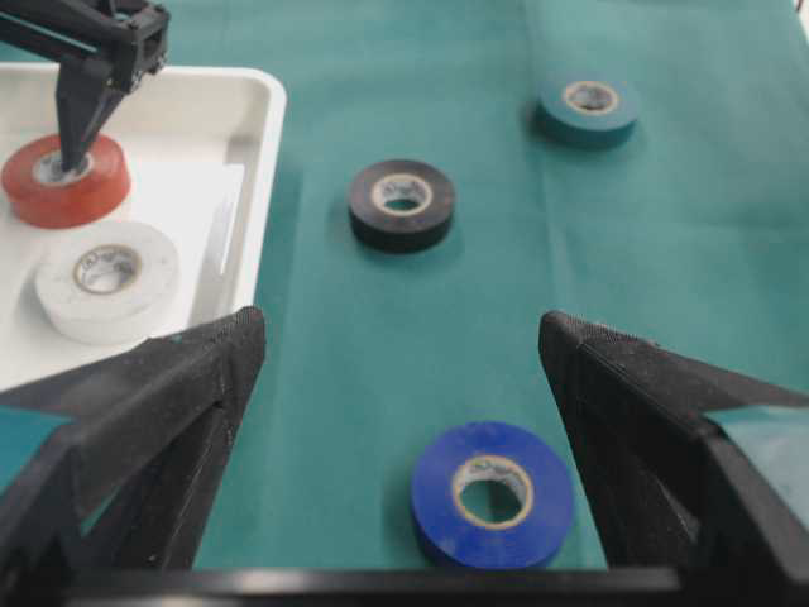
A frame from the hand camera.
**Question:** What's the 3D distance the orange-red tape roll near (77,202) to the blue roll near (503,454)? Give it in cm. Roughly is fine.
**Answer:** Just about 29 centimeters.

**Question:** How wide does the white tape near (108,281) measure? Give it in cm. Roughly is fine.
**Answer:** Maybe 8 centimeters.

